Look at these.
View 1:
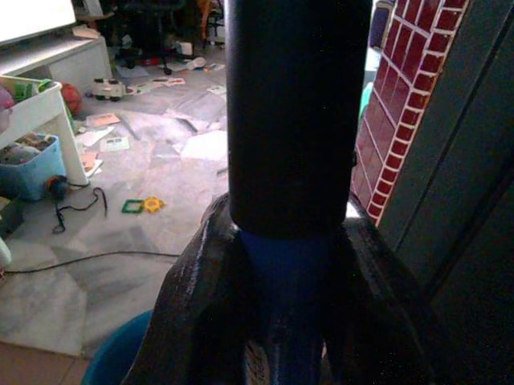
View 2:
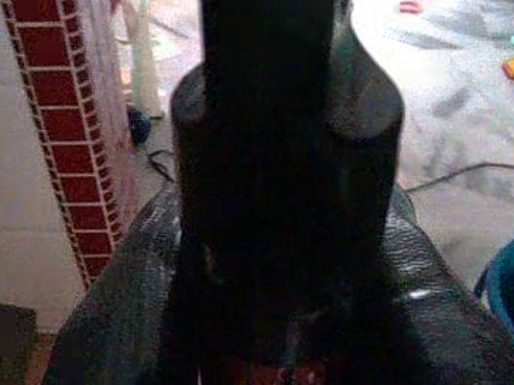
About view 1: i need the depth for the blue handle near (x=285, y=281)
0.066 m
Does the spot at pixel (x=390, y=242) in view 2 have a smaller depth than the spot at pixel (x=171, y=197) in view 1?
yes
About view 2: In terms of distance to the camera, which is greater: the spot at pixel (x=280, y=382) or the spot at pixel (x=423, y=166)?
the spot at pixel (x=423, y=166)
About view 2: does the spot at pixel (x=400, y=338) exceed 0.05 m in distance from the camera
yes
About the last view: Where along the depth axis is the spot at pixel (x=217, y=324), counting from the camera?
0.068 m
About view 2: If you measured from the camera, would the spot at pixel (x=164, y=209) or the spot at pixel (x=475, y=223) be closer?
the spot at pixel (x=164, y=209)
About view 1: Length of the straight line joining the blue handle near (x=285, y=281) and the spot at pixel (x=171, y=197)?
1.135 m
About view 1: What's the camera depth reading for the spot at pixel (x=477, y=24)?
0.285 m
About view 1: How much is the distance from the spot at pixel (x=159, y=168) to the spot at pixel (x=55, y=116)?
0.399 m
